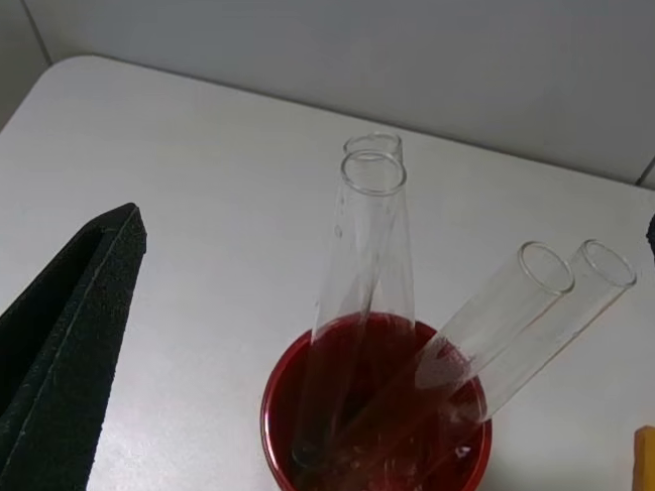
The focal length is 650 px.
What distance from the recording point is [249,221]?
0.38 meters

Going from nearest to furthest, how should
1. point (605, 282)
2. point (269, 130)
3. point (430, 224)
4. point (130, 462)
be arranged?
point (605, 282) < point (130, 462) < point (430, 224) < point (269, 130)

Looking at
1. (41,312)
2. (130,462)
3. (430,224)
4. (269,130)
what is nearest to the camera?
(41,312)

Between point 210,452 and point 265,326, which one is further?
point 265,326

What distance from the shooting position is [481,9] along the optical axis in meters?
0.33

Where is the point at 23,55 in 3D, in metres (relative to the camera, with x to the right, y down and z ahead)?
(-0.219, -0.137, 0.473)

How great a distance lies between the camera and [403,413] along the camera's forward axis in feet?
0.81

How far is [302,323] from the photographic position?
0.35 metres

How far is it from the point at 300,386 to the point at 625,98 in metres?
0.24

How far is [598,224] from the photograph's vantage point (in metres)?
0.39

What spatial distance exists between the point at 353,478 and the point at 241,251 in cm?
15.5

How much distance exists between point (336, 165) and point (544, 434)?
19.5 cm

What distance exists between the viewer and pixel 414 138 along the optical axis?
1.369ft

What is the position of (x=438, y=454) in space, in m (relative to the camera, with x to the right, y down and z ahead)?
(0.043, 0.081, 0.251)

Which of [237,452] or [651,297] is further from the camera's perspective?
[651,297]

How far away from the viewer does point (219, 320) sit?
34.8cm

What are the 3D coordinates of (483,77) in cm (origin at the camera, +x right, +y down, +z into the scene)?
(8.9, -9.6, 36.8)

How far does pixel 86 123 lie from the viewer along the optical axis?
41.5cm

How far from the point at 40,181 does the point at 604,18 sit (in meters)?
0.32

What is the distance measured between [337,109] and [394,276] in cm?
22.1

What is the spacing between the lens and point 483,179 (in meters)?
0.40

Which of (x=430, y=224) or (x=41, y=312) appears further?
(x=430, y=224)

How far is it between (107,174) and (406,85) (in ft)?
0.62
